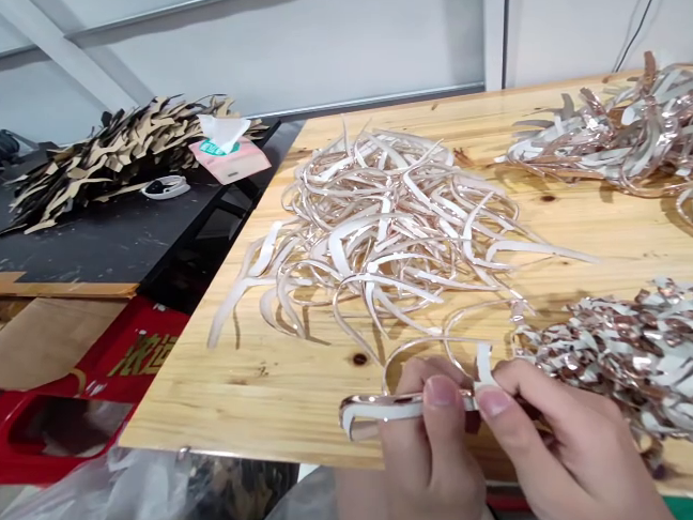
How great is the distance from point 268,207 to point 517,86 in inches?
23.94

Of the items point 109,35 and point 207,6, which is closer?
point 207,6

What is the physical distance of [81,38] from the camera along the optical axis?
70.6cm

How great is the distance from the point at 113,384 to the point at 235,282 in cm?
46.8

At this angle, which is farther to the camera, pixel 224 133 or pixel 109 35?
pixel 109 35

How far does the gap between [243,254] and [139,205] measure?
30.7 cm

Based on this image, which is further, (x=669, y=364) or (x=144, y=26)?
(x=144, y=26)

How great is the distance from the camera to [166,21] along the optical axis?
65.7 cm

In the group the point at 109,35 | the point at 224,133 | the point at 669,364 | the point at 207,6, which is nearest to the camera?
the point at 669,364

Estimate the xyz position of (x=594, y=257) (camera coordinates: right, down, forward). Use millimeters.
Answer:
(256, -3, 325)

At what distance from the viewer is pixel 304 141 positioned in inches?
26.14

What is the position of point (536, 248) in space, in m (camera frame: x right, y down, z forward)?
(0.205, -0.017, 0.345)

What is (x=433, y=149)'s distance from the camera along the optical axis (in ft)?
1.241

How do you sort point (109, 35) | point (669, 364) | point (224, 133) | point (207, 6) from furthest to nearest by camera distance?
point (109, 35) → point (207, 6) → point (224, 133) → point (669, 364)

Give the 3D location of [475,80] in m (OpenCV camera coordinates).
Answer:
(0.274, -0.515, 0.634)

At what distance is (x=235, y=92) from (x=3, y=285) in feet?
2.069

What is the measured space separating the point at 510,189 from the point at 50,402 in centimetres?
152.2

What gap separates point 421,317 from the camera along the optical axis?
34.2cm

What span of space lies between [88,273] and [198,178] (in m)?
0.270

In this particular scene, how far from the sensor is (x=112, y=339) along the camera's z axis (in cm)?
70.1

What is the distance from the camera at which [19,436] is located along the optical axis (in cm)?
126.7

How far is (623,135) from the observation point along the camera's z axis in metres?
0.382

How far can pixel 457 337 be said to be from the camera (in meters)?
0.313
